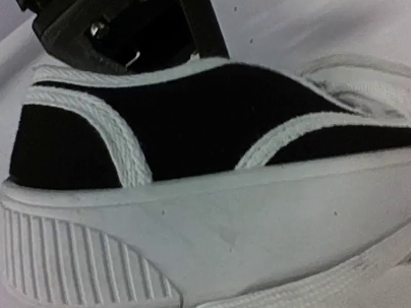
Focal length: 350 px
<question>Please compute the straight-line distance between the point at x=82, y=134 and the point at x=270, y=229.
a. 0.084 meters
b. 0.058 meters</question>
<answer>b</answer>
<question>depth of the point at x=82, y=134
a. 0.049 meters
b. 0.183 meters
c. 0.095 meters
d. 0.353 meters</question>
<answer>c</answer>
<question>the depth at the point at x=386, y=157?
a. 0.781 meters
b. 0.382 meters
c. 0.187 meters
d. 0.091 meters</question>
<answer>d</answer>
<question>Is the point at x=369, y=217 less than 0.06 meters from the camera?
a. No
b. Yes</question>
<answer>a</answer>
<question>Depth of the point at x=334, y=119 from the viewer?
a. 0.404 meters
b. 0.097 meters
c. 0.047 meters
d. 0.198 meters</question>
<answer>b</answer>
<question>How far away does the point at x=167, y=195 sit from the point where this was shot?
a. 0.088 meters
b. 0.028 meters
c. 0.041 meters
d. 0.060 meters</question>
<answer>a</answer>
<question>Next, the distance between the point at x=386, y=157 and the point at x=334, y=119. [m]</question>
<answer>0.019 meters</answer>
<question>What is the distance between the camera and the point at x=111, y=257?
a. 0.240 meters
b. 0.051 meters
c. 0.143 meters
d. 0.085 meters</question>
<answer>d</answer>
